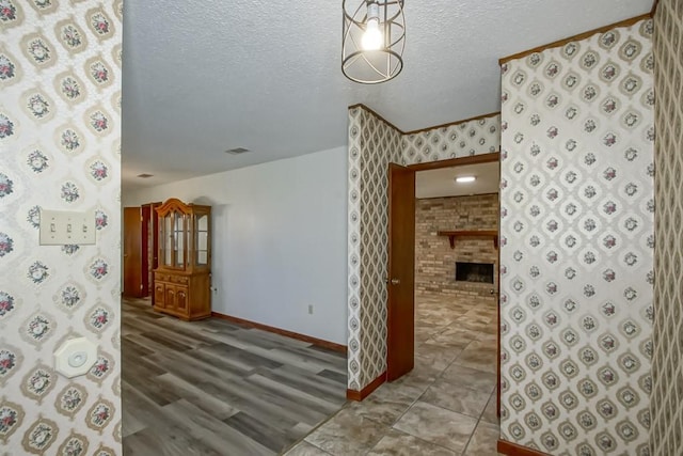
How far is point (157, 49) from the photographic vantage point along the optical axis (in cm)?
183

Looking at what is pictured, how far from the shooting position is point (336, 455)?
1.92 metres

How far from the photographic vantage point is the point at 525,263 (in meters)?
1.87

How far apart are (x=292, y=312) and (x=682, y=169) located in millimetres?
3874

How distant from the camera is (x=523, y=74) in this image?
1889 mm

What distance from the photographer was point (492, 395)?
269 centimetres

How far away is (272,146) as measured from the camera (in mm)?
3797

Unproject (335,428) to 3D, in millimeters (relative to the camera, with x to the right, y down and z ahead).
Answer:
(-42, 1429, 2180)

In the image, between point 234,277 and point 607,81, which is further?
point 234,277

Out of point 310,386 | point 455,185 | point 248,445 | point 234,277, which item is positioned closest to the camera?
point 248,445

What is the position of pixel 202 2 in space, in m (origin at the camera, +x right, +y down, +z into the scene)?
(-0.66, -1.07, 1.46)

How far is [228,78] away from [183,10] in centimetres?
65

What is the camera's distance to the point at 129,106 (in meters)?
2.64

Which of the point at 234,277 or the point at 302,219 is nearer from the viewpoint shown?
the point at 302,219

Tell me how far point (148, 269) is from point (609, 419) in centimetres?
772

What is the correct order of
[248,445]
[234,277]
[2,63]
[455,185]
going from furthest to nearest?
[455,185] > [234,277] > [248,445] > [2,63]

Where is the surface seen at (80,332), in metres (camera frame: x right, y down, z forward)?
(-0.87, 0.35, 1.02)

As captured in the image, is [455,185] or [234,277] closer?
[234,277]

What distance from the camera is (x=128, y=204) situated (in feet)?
24.0

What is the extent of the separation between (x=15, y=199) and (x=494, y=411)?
308 cm

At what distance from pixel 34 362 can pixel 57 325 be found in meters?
0.11

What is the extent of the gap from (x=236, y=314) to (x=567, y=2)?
16.7 feet

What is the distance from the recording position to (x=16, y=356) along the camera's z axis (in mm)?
893
